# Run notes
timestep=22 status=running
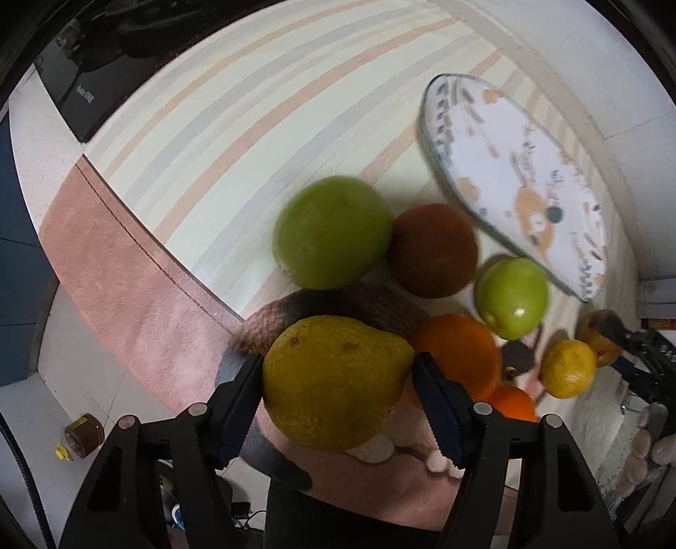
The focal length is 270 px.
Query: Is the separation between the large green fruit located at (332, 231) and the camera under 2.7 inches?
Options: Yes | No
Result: No
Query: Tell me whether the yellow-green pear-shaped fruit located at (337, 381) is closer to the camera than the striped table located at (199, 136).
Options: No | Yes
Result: Yes
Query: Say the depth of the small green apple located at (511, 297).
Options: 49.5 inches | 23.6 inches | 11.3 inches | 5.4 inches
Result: 5.4 inches
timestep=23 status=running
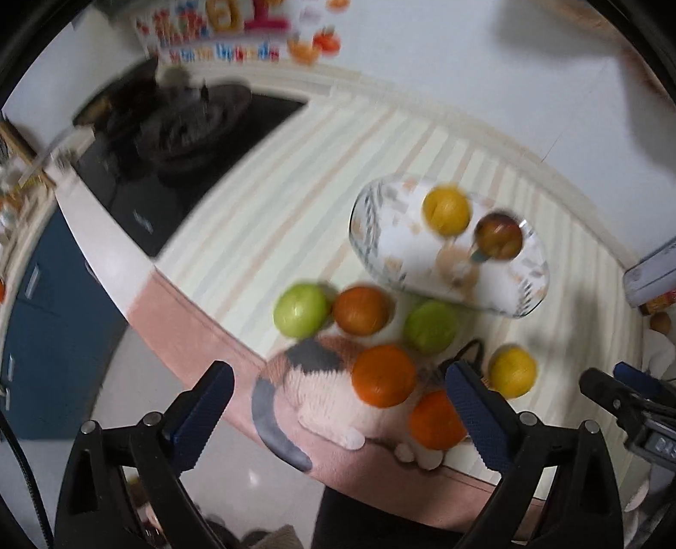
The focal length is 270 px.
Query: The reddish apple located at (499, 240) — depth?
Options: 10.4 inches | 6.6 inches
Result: 10.4 inches
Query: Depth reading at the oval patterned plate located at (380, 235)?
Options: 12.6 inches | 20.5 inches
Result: 12.6 inches
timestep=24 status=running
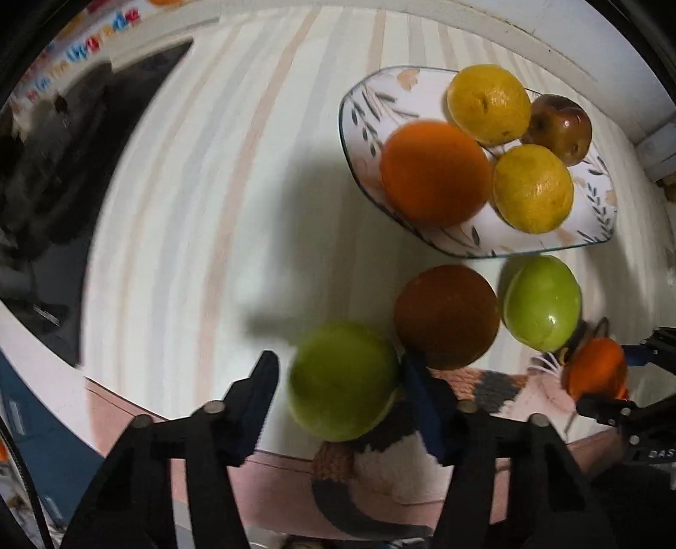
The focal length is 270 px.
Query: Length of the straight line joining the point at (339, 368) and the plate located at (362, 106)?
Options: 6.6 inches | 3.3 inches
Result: 6.6 inches
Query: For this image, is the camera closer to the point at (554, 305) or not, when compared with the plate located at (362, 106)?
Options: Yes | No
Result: Yes
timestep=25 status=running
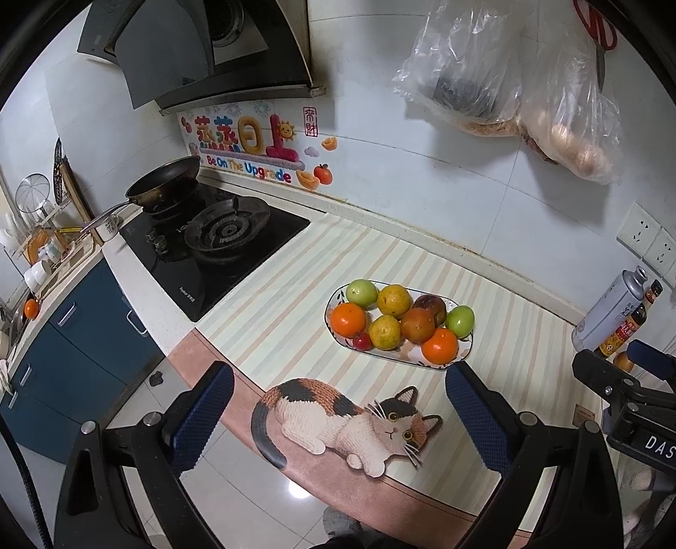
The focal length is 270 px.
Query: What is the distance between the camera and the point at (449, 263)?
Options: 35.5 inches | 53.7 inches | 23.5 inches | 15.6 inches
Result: 23.5 inches
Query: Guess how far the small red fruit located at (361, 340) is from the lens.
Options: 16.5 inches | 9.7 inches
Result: 16.5 inches
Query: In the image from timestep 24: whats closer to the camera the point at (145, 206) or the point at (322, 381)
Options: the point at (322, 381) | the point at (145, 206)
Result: the point at (322, 381)
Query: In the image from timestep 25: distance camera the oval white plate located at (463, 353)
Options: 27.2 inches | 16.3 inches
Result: 16.3 inches
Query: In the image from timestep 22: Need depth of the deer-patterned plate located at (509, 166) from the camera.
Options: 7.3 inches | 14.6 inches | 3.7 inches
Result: 7.3 inches
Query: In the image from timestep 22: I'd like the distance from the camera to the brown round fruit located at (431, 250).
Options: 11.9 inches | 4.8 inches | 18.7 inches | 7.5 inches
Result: 4.8 inches
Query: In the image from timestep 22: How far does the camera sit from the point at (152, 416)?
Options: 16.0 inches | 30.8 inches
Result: 30.8 inches
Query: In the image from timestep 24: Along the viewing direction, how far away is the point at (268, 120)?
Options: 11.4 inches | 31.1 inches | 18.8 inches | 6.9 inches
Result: 6.9 inches
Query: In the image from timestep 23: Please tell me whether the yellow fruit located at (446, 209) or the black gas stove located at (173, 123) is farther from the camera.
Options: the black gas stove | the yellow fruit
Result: the black gas stove
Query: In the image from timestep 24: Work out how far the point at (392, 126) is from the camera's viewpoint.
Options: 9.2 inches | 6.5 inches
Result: 6.5 inches
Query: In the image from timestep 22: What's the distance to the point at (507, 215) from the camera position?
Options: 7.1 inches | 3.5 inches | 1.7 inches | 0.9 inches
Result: 7.1 inches
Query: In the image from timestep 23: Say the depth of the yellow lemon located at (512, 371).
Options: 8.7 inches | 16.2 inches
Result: 8.7 inches
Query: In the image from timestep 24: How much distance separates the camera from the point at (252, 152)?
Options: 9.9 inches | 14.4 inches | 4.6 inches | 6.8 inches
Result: 6.8 inches
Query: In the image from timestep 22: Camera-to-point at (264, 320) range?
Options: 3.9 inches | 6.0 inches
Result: 6.0 inches
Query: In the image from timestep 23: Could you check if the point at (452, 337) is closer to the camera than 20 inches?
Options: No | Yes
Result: Yes
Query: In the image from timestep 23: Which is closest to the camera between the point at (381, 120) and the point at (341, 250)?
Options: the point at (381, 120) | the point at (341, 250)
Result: the point at (341, 250)
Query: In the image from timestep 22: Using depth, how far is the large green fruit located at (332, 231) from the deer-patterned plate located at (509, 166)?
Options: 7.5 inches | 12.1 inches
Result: 7.5 inches
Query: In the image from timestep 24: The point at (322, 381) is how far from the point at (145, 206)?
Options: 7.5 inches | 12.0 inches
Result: 7.5 inches
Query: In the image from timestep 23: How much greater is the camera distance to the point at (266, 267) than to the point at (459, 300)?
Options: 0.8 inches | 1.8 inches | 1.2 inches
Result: 1.8 inches
